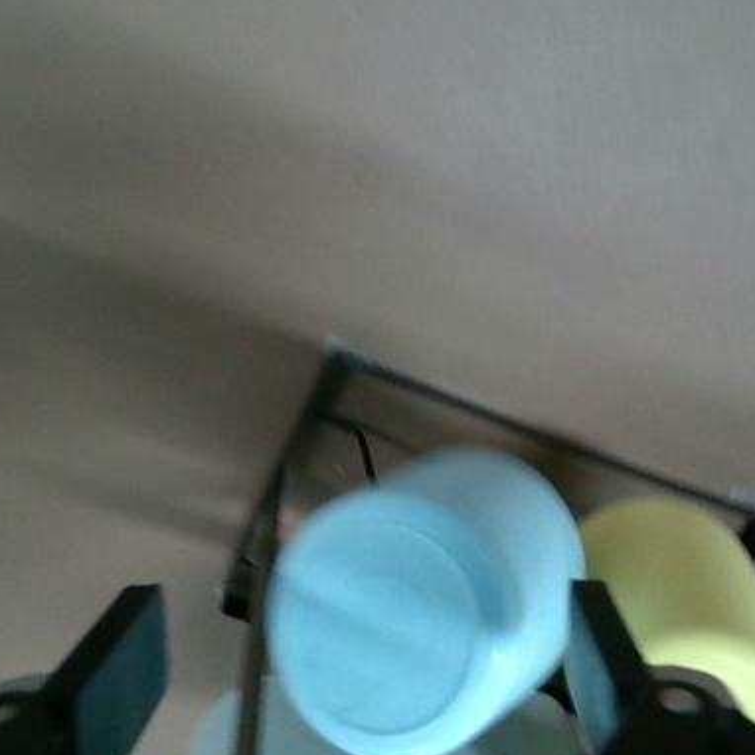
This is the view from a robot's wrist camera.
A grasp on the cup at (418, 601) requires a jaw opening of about 6.5 centimeters.
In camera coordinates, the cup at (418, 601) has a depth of 18.7 centimeters.
